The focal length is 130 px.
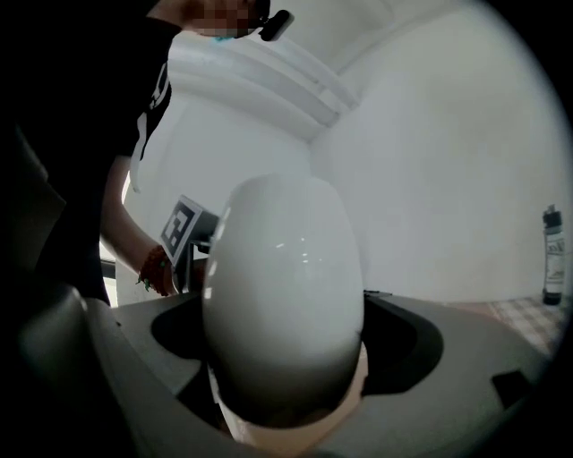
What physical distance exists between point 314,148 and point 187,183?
949 millimetres

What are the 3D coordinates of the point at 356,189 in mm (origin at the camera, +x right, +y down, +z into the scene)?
(377, -209, 671)

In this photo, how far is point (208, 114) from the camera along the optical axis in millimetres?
615

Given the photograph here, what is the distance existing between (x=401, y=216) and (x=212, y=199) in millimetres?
863

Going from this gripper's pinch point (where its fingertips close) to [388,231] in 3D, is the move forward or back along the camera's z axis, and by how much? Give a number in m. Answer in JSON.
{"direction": "forward", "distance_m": 0.408}

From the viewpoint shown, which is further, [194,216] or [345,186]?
[345,186]

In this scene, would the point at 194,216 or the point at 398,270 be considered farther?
the point at 398,270

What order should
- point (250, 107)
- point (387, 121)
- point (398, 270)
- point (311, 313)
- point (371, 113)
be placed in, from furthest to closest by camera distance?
point (250, 107), point (371, 113), point (387, 121), point (398, 270), point (311, 313)

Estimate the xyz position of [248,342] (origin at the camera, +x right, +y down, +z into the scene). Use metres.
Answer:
(-0.017, 0.052, 0.049)

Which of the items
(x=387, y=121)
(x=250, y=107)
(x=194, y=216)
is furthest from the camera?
(x=250, y=107)

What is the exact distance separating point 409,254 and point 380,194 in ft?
0.987

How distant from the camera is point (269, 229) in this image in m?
0.060

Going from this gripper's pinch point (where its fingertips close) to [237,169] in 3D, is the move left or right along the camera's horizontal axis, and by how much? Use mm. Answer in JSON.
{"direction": "left", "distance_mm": 269}

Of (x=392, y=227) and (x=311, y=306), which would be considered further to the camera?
(x=392, y=227)

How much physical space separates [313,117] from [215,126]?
26.73 inches

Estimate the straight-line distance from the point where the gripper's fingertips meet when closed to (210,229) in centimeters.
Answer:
9.5

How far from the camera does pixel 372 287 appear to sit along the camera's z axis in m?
0.532

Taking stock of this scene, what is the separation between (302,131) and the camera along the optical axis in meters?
0.970

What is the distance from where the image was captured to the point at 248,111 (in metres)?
0.780

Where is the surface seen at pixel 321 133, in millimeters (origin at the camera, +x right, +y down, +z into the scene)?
(280, -760, 944)

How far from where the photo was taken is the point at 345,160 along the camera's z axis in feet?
2.453

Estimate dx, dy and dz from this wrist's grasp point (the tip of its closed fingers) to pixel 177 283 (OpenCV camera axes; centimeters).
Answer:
(-10.6, 0.4, 0.4)

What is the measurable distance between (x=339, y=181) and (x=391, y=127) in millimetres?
421

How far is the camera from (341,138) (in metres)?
0.777

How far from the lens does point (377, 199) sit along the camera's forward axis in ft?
1.873

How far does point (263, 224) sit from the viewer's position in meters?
0.061

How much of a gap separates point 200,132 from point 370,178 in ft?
3.126
